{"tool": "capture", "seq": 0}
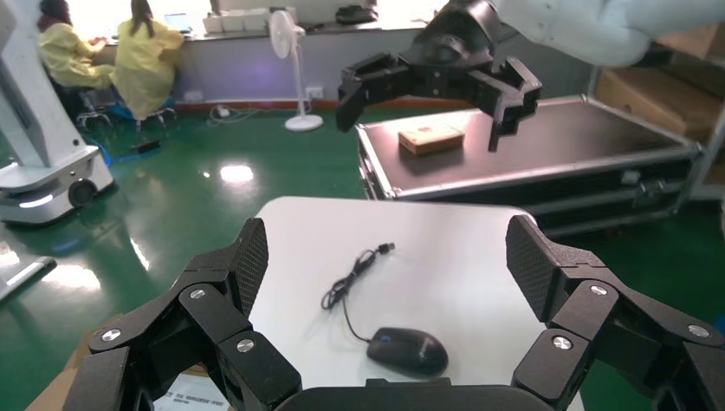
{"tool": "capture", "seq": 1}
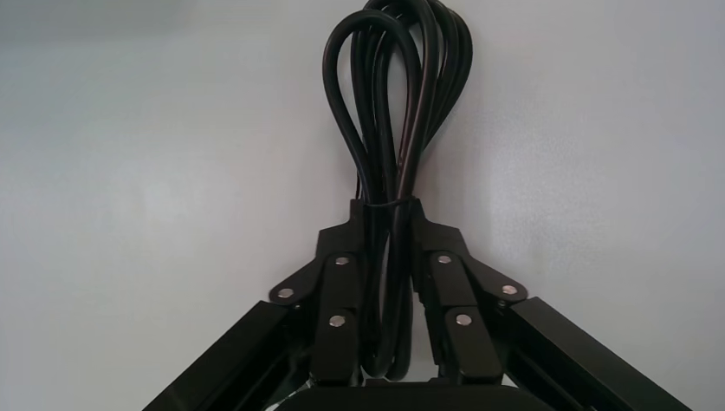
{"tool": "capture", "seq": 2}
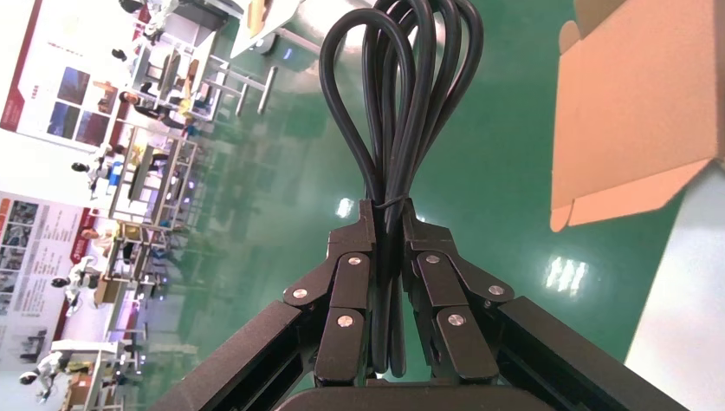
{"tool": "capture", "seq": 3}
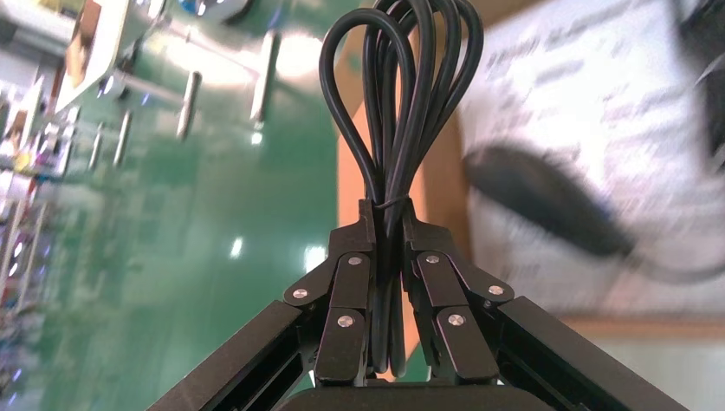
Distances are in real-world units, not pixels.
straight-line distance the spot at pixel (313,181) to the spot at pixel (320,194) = 0.08 metres
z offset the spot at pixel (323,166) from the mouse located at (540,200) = 1.36 metres
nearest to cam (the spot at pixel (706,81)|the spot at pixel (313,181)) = the spot at pixel (706,81)
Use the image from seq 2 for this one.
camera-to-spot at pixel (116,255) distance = 4.76 metres
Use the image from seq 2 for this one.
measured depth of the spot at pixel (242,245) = 3.18 metres
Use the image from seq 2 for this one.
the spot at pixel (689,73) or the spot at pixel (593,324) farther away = the spot at pixel (593,324)
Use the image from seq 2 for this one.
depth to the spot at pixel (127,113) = 4.69 metres
